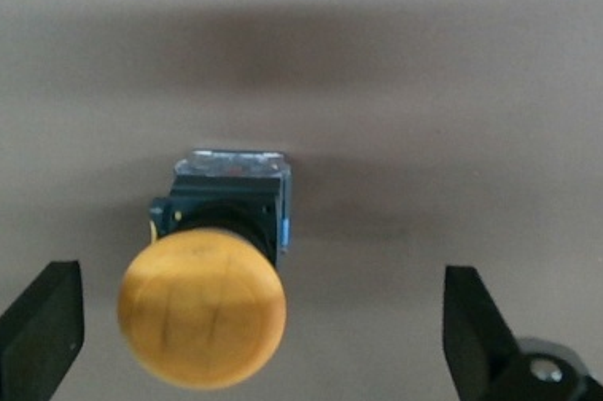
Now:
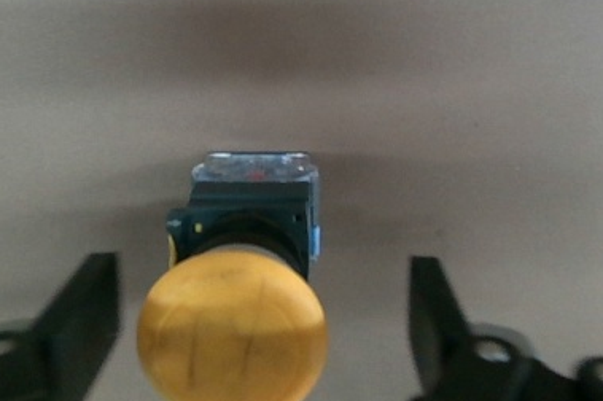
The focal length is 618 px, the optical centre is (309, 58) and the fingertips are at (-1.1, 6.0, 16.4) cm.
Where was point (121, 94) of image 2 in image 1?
[114, 94]
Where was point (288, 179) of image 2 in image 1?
[262, 175]
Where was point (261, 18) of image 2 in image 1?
[244, 29]
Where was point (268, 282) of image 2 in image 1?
[233, 258]
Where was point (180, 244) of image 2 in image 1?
[161, 229]
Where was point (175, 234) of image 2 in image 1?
[157, 221]
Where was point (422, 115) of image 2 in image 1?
[388, 121]
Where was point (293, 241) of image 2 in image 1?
[262, 229]
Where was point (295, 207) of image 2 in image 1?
[265, 200]
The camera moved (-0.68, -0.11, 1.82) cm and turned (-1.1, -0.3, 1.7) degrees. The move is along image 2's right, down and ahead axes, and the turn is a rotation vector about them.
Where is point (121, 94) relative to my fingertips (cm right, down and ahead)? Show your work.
Match in image 1: (114, 94)
Lens distortion: small
With the camera's turn undone = (114, 94) rotated by (1.1, 0.3, -1.7) degrees = (119, 88)
Parallax in y = 88 − 94 = -6 px, too small to triangulate
Depth ≈ 19.2 cm
Right of the camera = (x − centre x) × depth ÷ focal length = (121 − 309) × 19.2 ÷ 618 = -5.8 cm
Down from the camera = (y − centre y) × depth ÷ focal length = (94 − 58) × 19.2 ÷ 618 = 1.1 cm
From the fingertips = (right, down, depth) − fingertips = (-5.8, 1.1, 19.2) − (-1.1, 6.0, 16.4) = (-4.7, -4.9, 2.8) cm
Would the fingertips close on that exact spot? no
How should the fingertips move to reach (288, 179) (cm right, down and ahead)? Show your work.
Match in image 1: (262, 175)
Lens distortion: small
With the camera's turn undone = (262, 175) rotated by (1.1, 0.3, -1.7) degrees = (269, 164)
Parallax in x = 269 − 288 = -19 px
Pixels from centre = 269 − 309 = -40 px
Depth = (focal length × move right − pixels from centre × move ahead) ÷ parallax = (618 × (-0.68) − (-40) × 1.82) ÷ (-19) = (-420.24 − (-72.8)) ÷ (-19) = -347.44 ÷ (-19) = 18.3 cm
Right of the camera = (x − centre x) × depth ÷ focal length = (288 − 309) × 18.3 ÷ 618 = -0.6 cm
Down from the camera = (y − centre y) × depth ÷ focal length = (179 − 58) × 18.3 ÷ 618 = 3.6 cm
From the fingertips = (right, down, depth) − fingertips = (-0.6, 3.6, 18.3) − (-1.1, 6.0, 16.4) = (0.5, -2.4, 1.9) cm
Would the fingertips close on that exact spot? no
